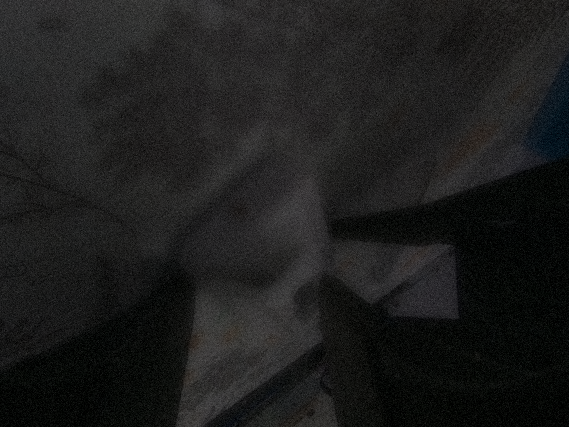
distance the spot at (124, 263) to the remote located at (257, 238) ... 3.9 centimetres
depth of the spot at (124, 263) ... 11.7 centimetres
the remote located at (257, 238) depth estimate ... 13.2 centimetres
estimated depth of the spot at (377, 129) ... 18.1 centimetres
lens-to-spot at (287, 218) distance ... 13.5 centimetres
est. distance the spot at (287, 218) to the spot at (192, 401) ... 17.6 centimetres
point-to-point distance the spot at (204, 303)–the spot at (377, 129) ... 10.0 centimetres
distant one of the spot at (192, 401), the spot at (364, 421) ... the spot at (192, 401)
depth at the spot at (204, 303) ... 17.4 centimetres
